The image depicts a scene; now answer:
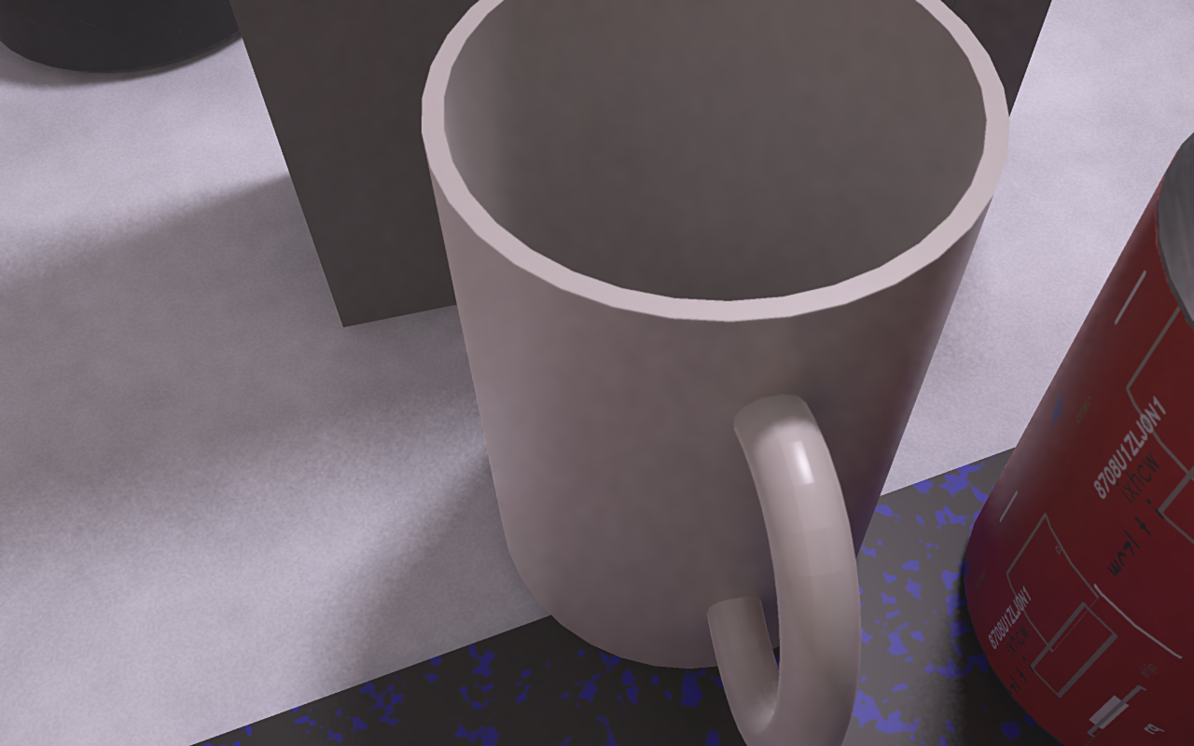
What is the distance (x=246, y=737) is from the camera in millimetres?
213

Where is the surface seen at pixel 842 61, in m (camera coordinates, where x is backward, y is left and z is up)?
(-0.180, -0.040, 0.051)

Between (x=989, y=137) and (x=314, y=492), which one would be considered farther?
(x=314, y=492)

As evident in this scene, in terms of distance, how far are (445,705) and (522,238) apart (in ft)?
0.30

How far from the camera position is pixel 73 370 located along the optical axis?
26.9cm

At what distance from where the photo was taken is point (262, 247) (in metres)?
0.29

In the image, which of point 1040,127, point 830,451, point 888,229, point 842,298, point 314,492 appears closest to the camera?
point 842,298

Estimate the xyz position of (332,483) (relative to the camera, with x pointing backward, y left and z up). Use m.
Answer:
(-0.249, 0.060, -0.025)

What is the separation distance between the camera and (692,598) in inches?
7.51

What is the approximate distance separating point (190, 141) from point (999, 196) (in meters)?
0.23

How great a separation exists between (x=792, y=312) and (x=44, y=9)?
0.28m

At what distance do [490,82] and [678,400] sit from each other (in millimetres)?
63

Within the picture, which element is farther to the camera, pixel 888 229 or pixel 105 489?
pixel 105 489

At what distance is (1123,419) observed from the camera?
151 mm

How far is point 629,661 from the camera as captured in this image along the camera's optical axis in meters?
0.22

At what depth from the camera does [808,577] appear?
0.425 ft

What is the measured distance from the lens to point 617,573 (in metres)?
0.19
